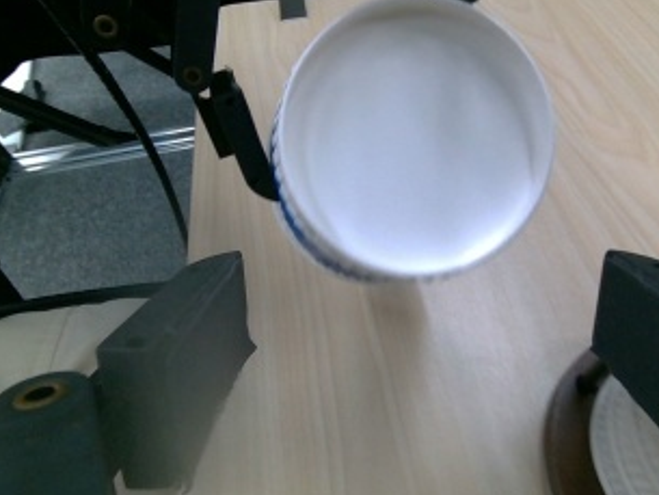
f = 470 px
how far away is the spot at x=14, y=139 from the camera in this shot ~1.382 m
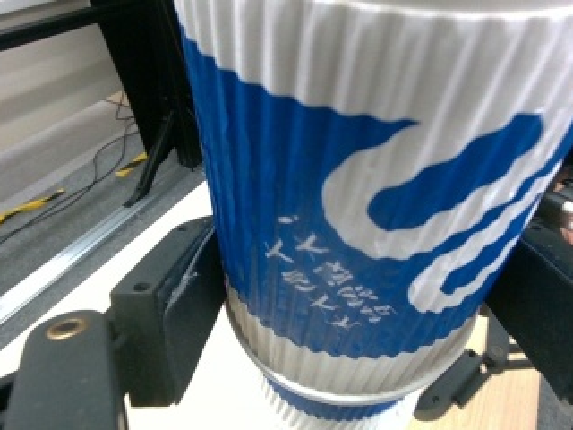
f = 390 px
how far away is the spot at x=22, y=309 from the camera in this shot ~1.288 m
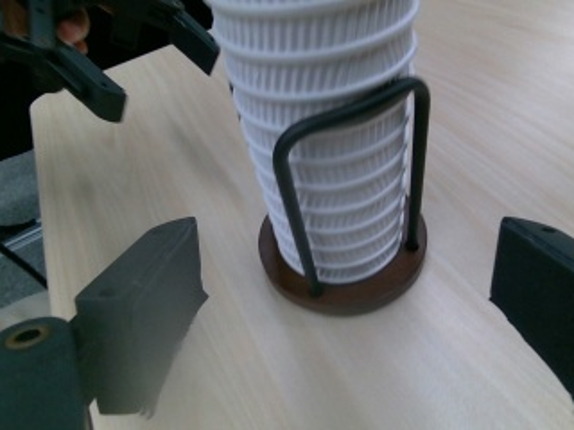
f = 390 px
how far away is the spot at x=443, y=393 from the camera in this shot ~0.187 m
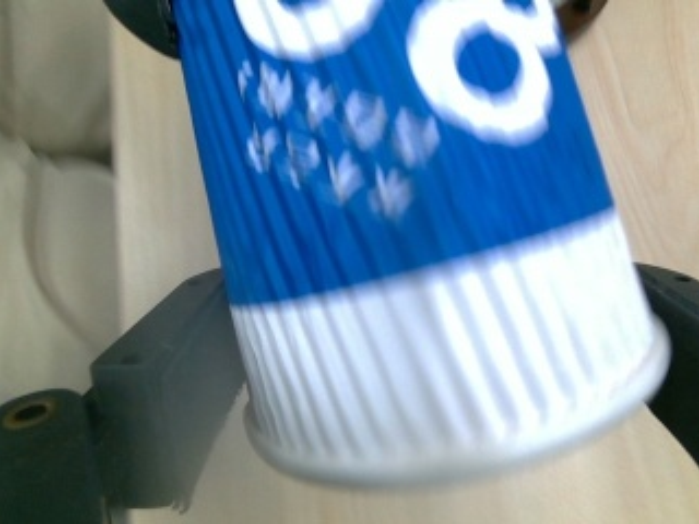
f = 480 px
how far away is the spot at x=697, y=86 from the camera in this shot ~0.212 m
